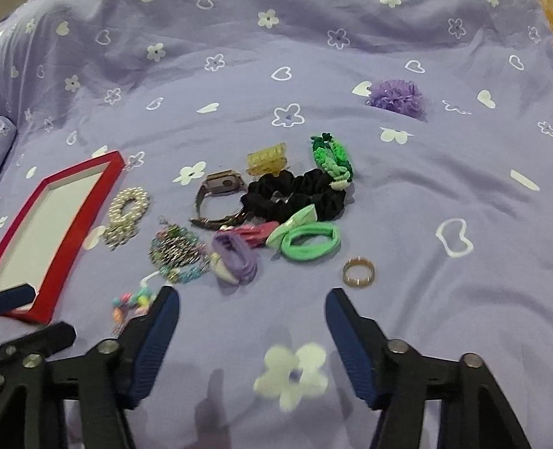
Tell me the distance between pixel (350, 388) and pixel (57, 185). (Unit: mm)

559

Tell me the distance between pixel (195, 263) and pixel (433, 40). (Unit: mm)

540

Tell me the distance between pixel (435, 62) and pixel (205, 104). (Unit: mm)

421

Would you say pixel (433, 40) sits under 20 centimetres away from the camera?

No.

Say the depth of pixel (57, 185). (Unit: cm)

40.9

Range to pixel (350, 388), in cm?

13.1

